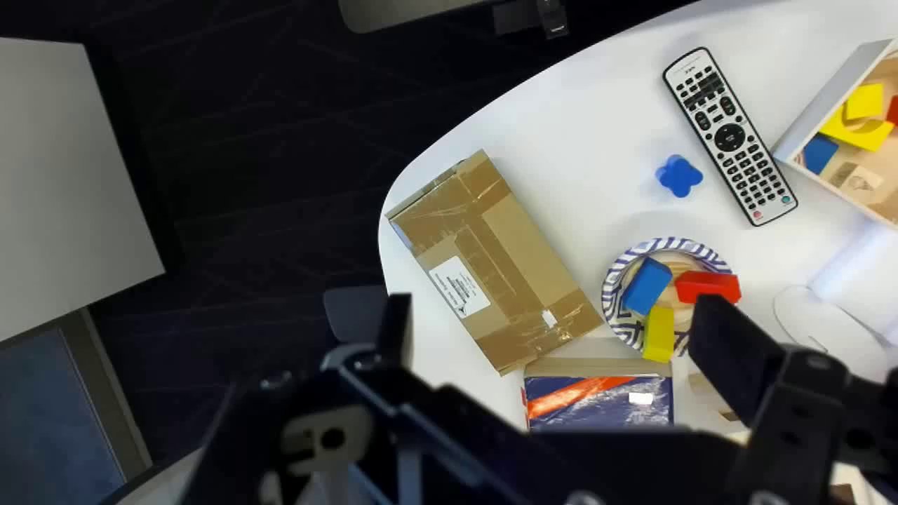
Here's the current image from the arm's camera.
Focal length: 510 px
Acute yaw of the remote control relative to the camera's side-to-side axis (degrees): 54°
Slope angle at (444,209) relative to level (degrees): 8°
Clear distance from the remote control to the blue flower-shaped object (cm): 2.0 centimetres
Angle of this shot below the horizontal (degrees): 67°
